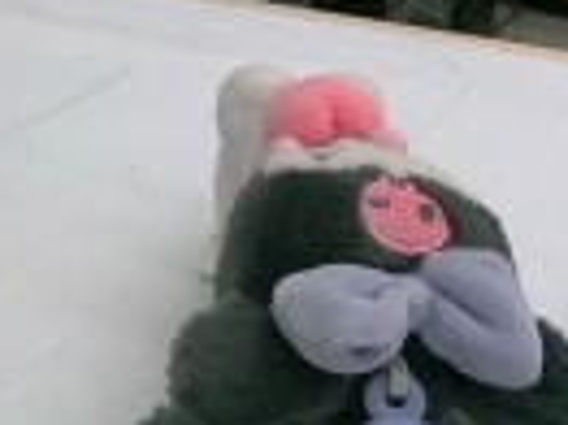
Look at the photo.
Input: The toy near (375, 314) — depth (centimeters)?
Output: 15.8
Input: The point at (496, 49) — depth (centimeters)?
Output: 43.4
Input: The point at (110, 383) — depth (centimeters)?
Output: 21.0
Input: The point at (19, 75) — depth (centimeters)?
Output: 38.8
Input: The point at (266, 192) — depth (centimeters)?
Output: 19.1
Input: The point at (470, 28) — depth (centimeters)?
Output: 183.1
